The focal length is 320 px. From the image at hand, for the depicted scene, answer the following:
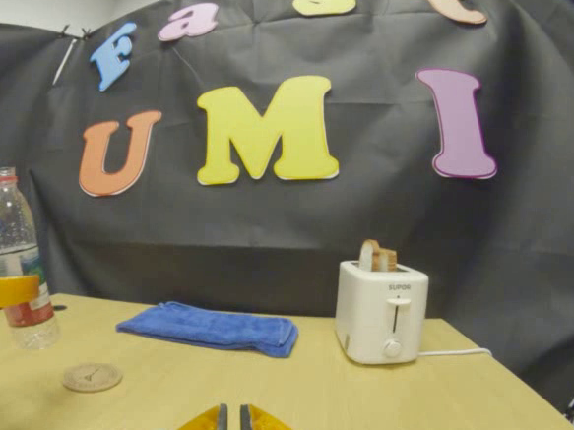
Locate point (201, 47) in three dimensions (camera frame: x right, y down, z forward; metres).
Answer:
(-0.247, -0.646, 0.882)

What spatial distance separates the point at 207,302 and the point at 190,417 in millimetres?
494

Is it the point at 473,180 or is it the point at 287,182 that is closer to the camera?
the point at 473,180

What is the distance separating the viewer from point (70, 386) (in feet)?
0.924

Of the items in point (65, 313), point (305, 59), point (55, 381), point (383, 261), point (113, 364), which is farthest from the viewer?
point (305, 59)

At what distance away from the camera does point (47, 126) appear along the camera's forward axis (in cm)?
97.0

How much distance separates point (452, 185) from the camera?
62.1 cm

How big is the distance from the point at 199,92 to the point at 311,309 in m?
0.749

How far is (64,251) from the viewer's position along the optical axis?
865mm

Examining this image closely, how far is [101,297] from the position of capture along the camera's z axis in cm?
82.1

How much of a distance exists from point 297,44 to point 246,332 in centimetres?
85.5

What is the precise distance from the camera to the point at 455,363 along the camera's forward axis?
16.66 inches

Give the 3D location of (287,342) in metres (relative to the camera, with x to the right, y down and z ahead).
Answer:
(0.005, 0.257, 0.519)

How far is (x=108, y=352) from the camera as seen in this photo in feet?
1.374

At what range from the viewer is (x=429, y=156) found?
63.3 centimetres

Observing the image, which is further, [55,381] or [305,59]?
[305,59]

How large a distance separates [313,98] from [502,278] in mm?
650

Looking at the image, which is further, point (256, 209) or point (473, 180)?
point (256, 209)

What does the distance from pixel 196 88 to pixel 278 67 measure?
0.253m

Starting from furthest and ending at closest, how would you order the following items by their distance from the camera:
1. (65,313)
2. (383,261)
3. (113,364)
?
1. (65,313)
2. (383,261)
3. (113,364)

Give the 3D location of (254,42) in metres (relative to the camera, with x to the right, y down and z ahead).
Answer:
(-0.072, -0.607, 0.830)

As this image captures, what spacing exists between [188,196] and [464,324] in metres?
0.780

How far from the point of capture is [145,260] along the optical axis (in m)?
0.792
